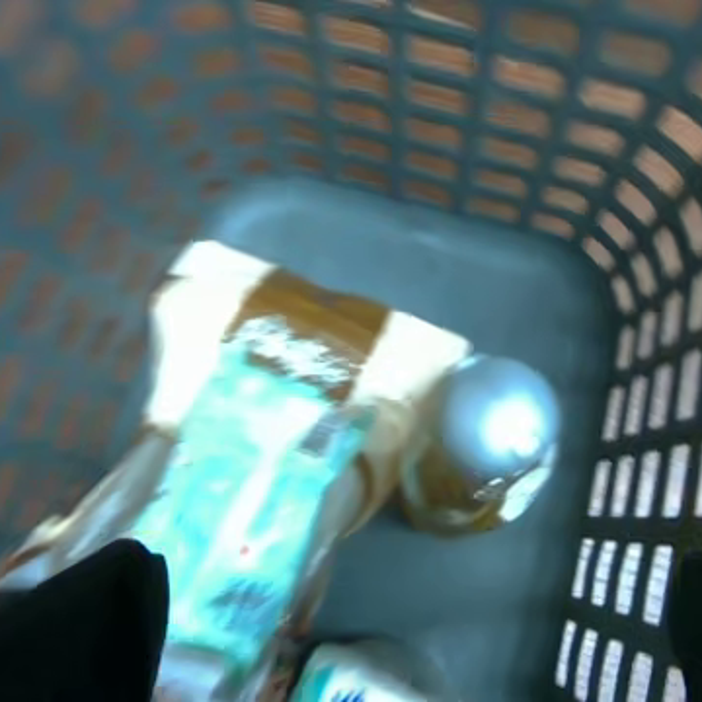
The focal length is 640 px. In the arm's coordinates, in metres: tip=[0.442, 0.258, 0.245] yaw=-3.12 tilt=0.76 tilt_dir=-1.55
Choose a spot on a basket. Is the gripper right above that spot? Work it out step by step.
Basket: pixel (677, 192)
Spot straight below the gripper: (405, 560)
Gap right in the image ≈ 0.106 m
Gap up in the image ≈ 0.142 m
Image right, in the arm's axes = (cos(yaw), sin(yaw)) = (cos(-3.12), sin(-3.12)) = (-1.000, -0.022)
Image up, in the arm's axes = (-sin(yaw), cos(yaw)) = (0.022, -1.000)
Move = gap right · image right + gap up · image up = 0.106 · (-1.000, -0.022) + 0.142 · (0.022, -1.000) = (-0.103, -0.144) m
Target = tip + move = (0.442, 0.258) + (-0.103, -0.144) = (0.339, 0.114) m
Length of the move = √((-0.103)² + (-0.144)²) = 0.177 m
Lined up (within 0.02 m)? 0.177 ≥ 0.02, so no
